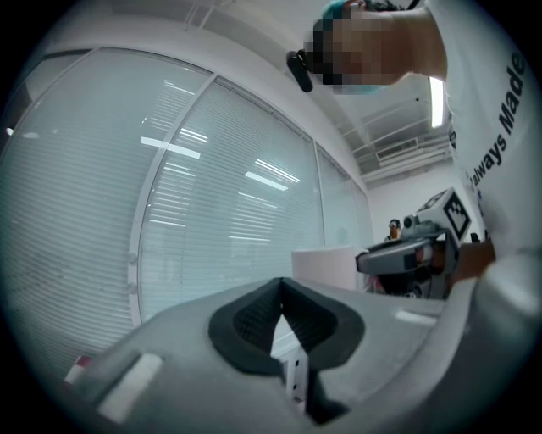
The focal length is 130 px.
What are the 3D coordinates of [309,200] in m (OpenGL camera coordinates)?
(0.303, 0.132, -1.036)

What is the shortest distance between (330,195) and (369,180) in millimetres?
2333

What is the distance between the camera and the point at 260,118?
84.4 centimetres

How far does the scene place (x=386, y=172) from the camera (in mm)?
2379

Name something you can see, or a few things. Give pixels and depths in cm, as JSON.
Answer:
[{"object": "cup", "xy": [325, 267], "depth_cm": 12.4}]

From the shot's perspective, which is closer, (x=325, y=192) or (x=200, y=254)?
(x=200, y=254)

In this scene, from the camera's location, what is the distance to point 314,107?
66.63 inches

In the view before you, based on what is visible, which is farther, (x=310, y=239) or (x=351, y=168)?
(x=351, y=168)

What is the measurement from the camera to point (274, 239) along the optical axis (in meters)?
0.73

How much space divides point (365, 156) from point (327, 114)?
1.54 m

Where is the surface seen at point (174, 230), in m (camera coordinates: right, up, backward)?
(-0.369, -0.055, -0.410)

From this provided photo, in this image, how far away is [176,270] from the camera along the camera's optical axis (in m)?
0.39

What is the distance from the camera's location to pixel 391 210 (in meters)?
2.46

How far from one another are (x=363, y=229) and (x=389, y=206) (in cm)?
139.1

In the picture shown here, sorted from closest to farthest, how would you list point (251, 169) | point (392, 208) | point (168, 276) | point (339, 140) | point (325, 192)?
point (168, 276)
point (251, 169)
point (325, 192)
point (339, 140)
point (392, 208)

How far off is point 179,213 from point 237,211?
0.841 ft

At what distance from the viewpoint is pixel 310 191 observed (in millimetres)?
1071

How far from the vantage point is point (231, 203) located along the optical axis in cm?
59.1
